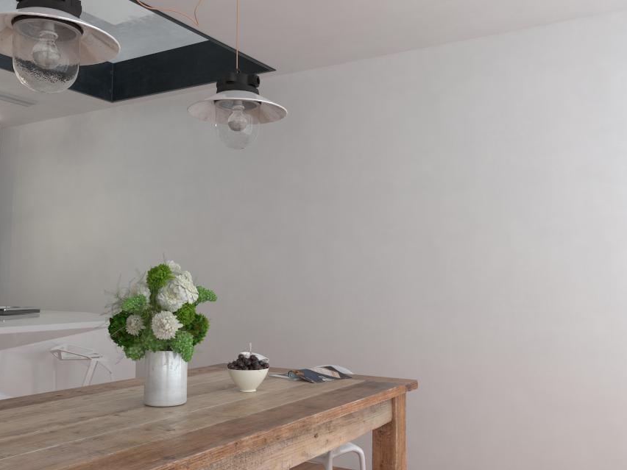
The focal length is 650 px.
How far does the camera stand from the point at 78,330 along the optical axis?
384cm

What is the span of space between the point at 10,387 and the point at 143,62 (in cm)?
254

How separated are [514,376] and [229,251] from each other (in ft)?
6.67

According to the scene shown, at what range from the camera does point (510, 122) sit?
11.8 ft

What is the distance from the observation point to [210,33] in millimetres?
3643

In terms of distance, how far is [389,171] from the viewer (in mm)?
3930

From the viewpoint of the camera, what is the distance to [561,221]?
3416mm

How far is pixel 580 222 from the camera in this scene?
3.37m

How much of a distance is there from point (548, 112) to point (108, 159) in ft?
11.0

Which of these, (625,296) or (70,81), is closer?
(70,81)

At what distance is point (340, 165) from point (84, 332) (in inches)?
73.0

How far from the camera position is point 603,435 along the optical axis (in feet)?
10.7

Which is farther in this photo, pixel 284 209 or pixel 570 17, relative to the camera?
pixel 284 209

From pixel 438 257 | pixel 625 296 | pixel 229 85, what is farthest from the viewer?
pixel 438 257

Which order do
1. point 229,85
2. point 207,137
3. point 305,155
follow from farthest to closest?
point 207,137 → point 305,155 → point 229,85

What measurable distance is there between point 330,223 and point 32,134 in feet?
10.3

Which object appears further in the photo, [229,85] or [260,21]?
[260,21]

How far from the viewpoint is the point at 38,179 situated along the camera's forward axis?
5.61m

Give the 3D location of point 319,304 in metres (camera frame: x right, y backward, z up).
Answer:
(0.03, -4.12, -0.44)

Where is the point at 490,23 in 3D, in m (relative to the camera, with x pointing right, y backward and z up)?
(0.95, -3.50, 1.14)

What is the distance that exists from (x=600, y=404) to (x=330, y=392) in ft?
5.64

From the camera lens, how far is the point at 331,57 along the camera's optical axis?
4.04 m

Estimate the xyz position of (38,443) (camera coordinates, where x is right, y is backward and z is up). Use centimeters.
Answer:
(-64, -152, -49)
